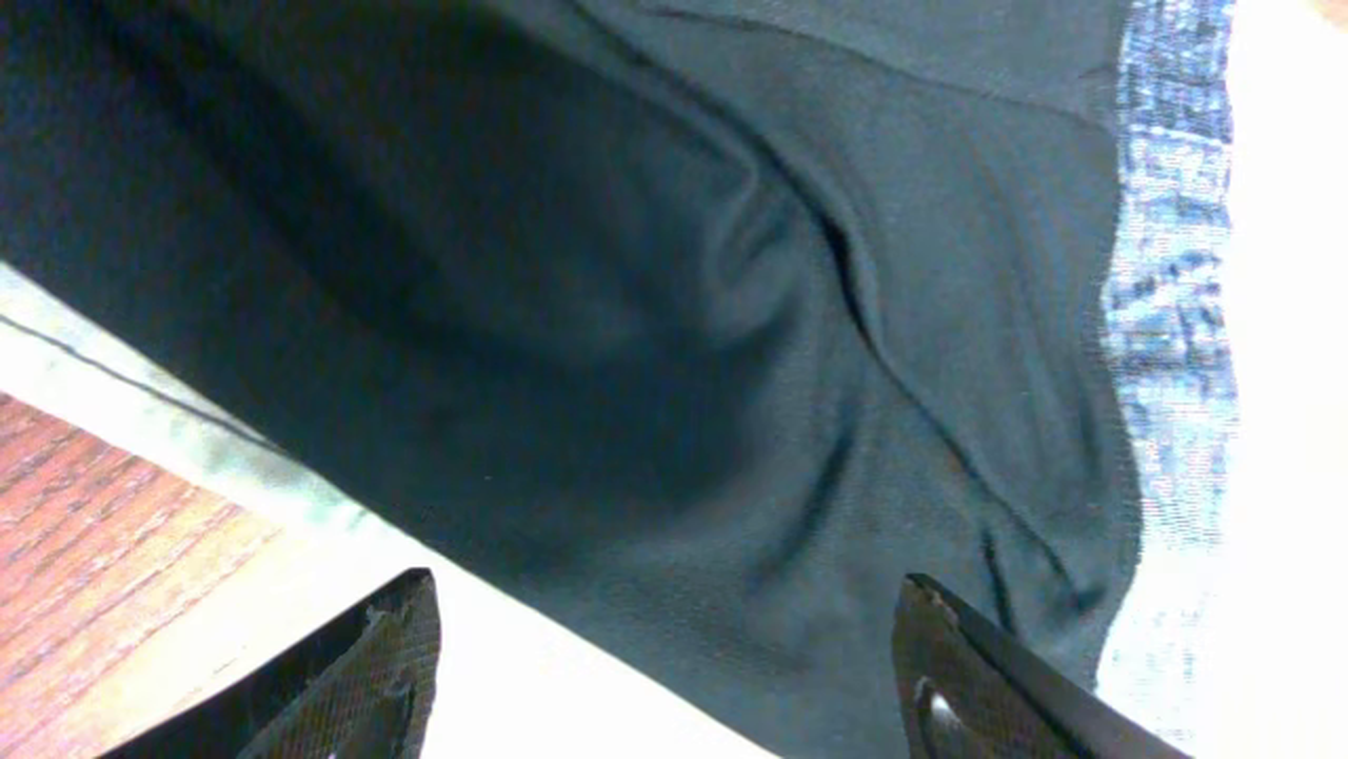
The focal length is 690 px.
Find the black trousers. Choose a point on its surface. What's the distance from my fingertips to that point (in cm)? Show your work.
Where the fingertips would meet: pixel (666, 627), depth ~ 9.5 cm
Black trousers: pixel (635, 317), depth ~ 14.0 cm
Forward = object depth - fingertip depth = 14.0 - 9.5 = 4.5 cm
Right of the fingertips ~ -0.7 cm
Down from the fingertips ~ -4.7 cm
Distance = sqrt(forward**2 + right**2 + down**2) = sqrt(4.5**2 + (-0.7)**2 + (-4.7)**2) = 6.5 cm
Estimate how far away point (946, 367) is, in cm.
16.4
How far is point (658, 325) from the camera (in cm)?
14.1
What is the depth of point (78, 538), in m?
0.127
